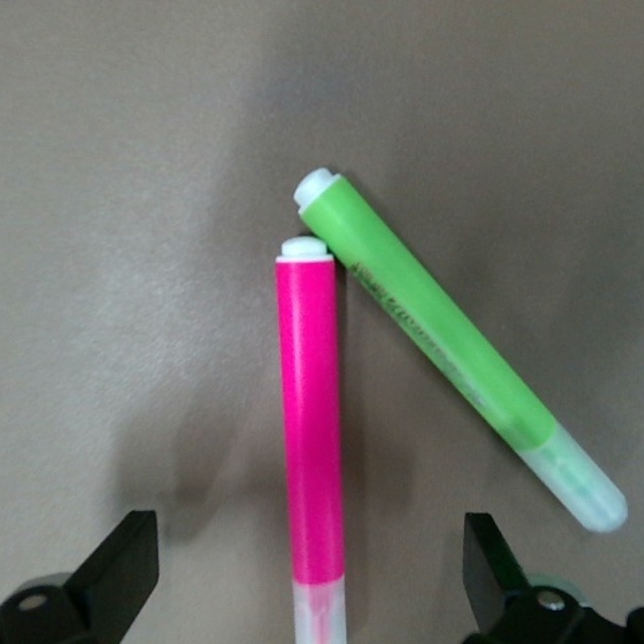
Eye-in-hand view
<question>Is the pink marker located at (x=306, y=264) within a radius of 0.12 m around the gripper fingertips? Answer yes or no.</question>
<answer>yes</answer>
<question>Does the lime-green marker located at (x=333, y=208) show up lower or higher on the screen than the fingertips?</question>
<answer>higher</answer>
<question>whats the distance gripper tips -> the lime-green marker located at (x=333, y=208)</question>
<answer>9.8 cm</answer>
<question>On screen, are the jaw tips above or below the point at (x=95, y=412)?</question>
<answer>below</answer>
